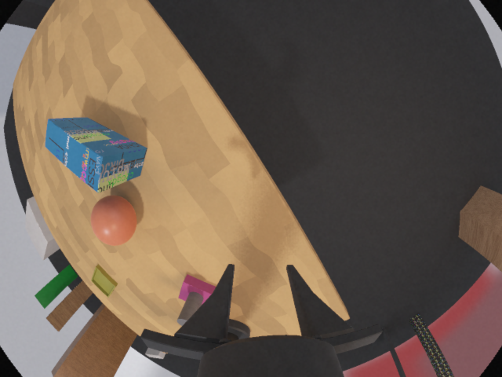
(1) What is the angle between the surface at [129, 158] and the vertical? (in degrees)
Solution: 0
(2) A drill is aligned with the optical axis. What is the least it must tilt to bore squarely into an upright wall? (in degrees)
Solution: 73
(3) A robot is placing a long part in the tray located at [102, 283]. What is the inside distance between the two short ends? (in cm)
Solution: 9.0
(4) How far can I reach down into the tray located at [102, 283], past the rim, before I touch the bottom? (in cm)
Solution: 0.8
